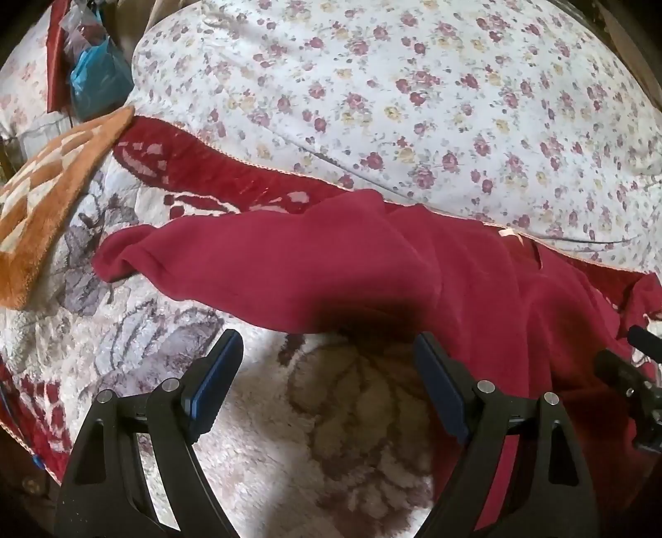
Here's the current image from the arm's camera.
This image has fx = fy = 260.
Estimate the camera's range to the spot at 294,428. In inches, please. 5.1
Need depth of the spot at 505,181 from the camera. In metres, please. 0.299
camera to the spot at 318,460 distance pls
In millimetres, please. 118
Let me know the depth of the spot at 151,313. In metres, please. 0.179
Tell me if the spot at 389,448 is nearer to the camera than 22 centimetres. Yes.
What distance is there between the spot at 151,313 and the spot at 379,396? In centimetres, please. 19.1
